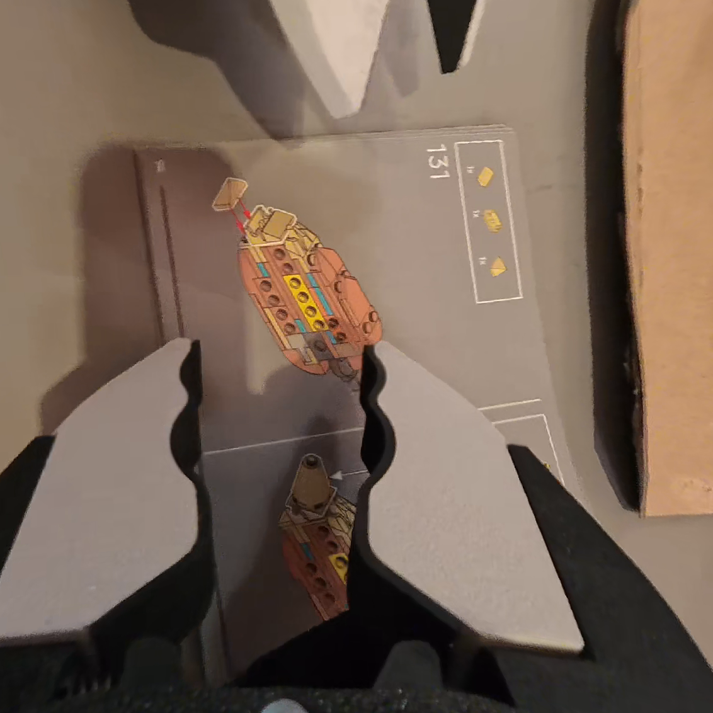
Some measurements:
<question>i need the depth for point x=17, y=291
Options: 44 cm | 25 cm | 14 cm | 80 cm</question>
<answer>14 cm</answer>
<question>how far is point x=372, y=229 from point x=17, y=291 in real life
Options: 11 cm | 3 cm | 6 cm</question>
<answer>11 cm</answer>
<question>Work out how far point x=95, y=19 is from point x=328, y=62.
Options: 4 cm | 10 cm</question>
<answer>10 cm</answer>
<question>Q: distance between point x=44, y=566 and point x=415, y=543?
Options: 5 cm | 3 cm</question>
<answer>5 cm</answer>
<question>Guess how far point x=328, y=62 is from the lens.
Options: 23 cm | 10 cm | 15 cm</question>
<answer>10 cm</answer>
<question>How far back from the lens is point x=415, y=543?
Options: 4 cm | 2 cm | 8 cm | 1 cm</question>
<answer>8 cm</answer>
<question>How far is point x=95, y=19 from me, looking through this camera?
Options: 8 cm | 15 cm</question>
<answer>15 cm</answer>
